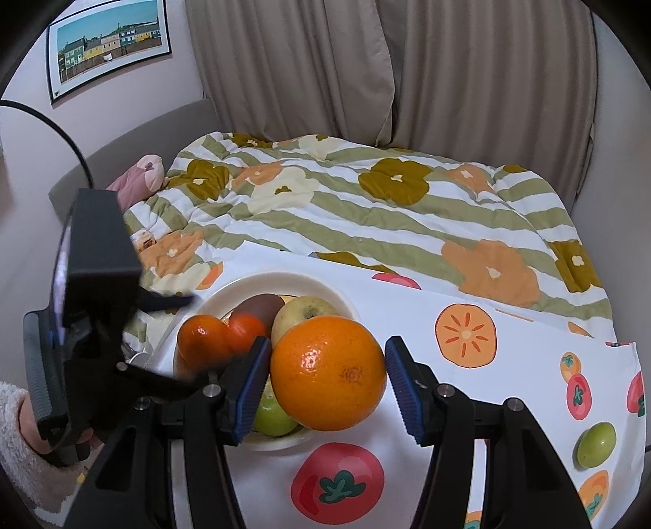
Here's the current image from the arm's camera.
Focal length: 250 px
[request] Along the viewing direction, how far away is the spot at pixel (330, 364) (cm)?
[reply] 10.1cm
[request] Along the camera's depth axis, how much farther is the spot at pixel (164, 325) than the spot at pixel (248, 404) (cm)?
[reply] 46.0cm
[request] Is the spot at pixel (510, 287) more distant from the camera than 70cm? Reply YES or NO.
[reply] NO
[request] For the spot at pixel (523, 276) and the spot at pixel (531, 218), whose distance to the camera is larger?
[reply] the spot at pixel (531, 218)
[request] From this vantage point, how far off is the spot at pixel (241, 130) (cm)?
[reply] 129.7cm
